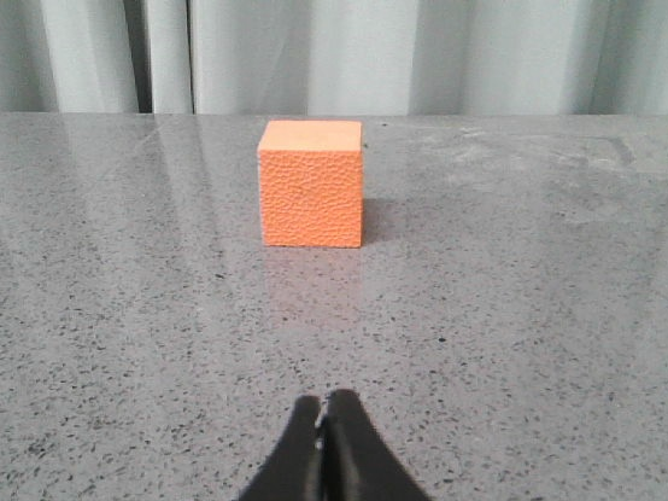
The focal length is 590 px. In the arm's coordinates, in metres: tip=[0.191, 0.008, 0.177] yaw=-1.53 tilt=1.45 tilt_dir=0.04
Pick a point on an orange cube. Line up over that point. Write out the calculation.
Orange cube: pixel (310, 181)
Where the gripper would land: below the picture
Error right in the picture ≈ -0.013 m
Error up in the picture ≈ 0.239 m
Picture right, in the arm's axes = (cos(yaw), sin(yaw)) = (cos(-1.53), sin(-1.53)) = (0.041, -0.999)
Picture up, in the arm's axes = (-sin(yaw), cos(yaw)) = (0.999, 0.041)
Move = error right · picture right + error up · picture up = -0.013 · (0.041, -0.999) + 0.239 · (0.999, 0.041) = (0.238, 0.023) m
Target = tip + move = (0.191, 0.008) + (0.238, 0.023) = (0.429, 0.031) m
Length of the move = √(0.238² + 0.023²) = 0.239 m
Lined up before the move (within 0.02 m)? 0.239 ≥ 0.02, so no
